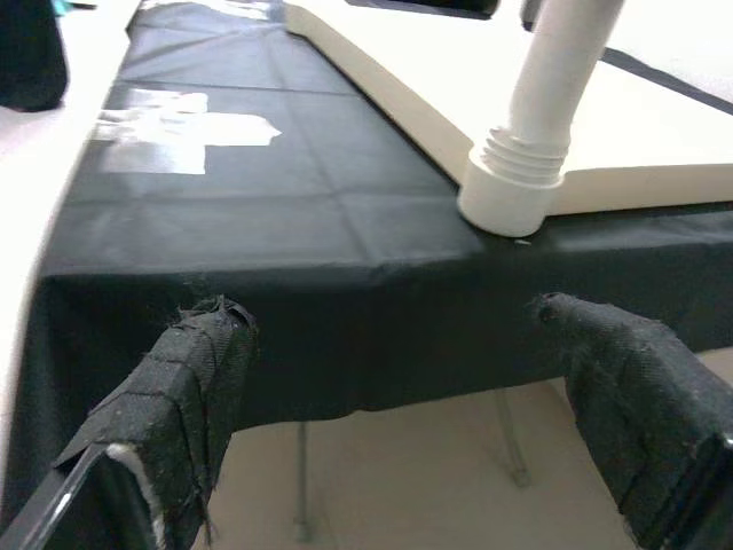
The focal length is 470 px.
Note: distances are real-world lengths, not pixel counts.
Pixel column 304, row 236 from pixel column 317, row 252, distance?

about 0.6 inches

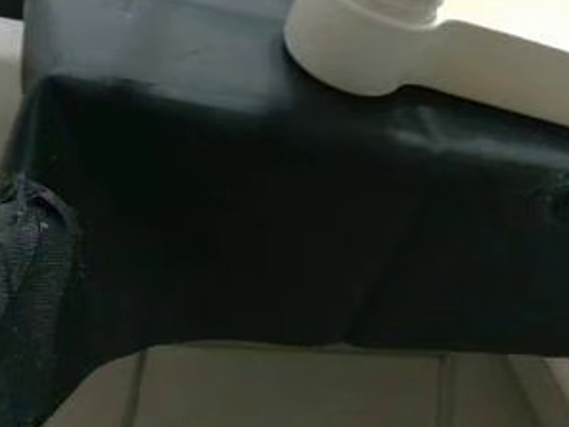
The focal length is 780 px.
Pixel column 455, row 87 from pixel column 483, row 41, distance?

about 0.9 inches

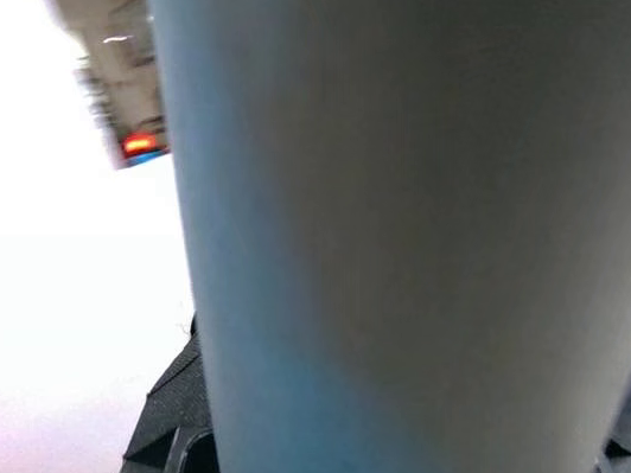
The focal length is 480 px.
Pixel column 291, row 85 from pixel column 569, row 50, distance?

about 0.8 inches

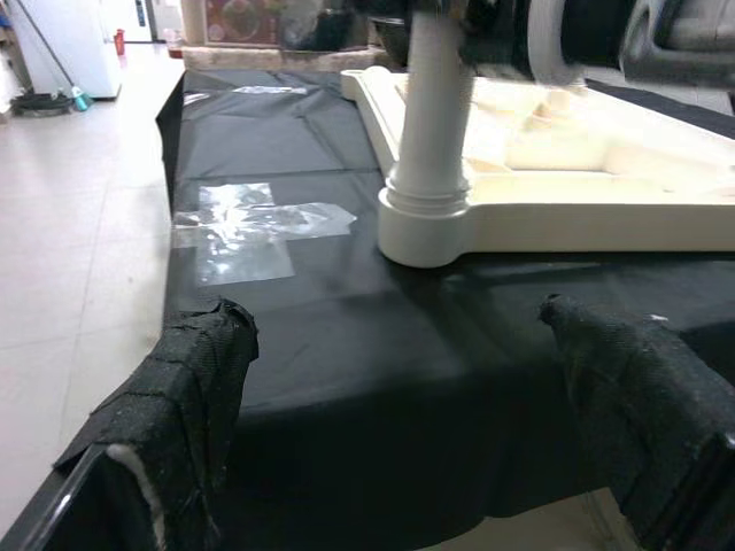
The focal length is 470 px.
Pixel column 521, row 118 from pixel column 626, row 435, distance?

about 19.3 inches

